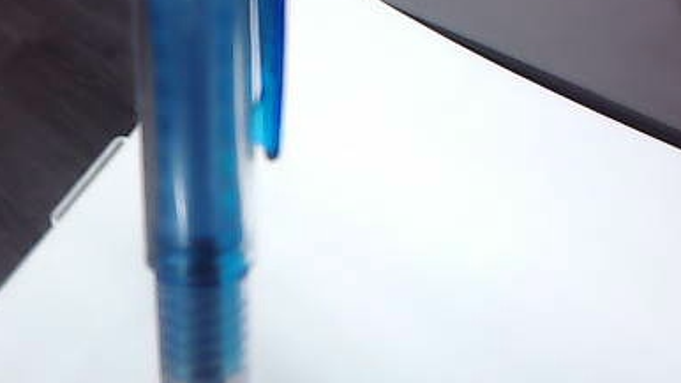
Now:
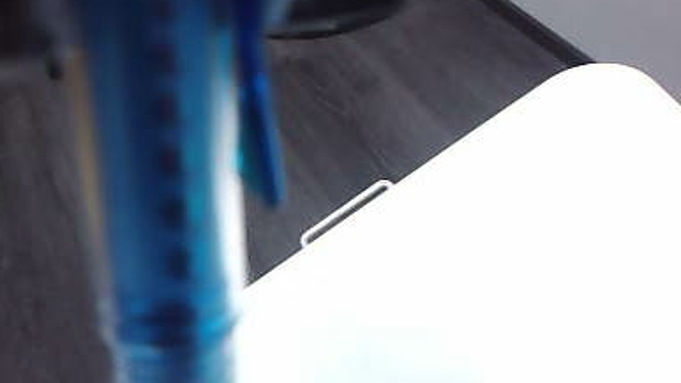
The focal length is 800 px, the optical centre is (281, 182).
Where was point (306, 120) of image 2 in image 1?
[63, 100]
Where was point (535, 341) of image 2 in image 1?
[292, 241]
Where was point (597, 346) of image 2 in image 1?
[346, 227]
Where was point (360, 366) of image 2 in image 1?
[138, 321]
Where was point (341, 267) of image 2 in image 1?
[96, 231]
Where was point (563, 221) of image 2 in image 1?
[291, 121]
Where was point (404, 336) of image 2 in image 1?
hidden
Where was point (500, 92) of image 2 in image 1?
hidden
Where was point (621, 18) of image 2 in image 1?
out of view
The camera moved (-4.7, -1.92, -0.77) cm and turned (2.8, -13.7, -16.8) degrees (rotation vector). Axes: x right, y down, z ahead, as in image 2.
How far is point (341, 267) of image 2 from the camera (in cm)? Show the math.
Match in image 1: (96, 231)
Lens distortion: small
Without the rotation = (96, 231) rotated by (-2.8, 13.7, 16.8) degrees = (276, 241)
Disparity in x = 276 - 341 = -65 px
Pixels from centre = 276 - 281 = -5 px
Depth = (focal length × move right - pixels from centre × move ahead) / disparity = (800 × (-4.7) - (-5) × (-0.77)) / (-65) = (-3760 - 3.85) / (-65) = -3763.85 / (-65) = 57.9 cm
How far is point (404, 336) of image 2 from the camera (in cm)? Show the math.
Match in image 1: hidden, so can't triangulate
Depth by eye ≈ 53.4 cm
